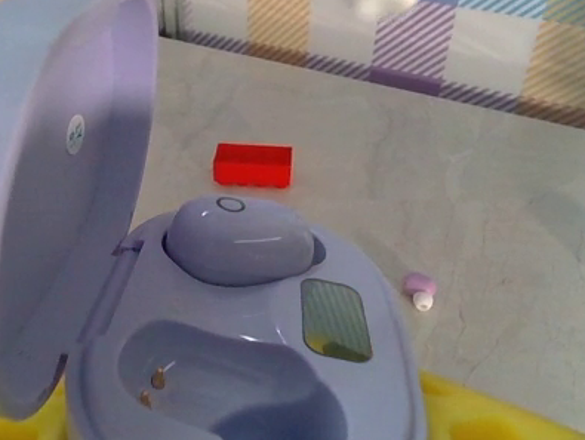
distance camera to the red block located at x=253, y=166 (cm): 47.1
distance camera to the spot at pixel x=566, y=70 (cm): 64.4
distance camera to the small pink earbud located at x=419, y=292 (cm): 38.6
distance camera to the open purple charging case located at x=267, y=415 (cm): 6.7
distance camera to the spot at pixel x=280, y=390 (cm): 6.8
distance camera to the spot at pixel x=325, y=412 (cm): 6.4
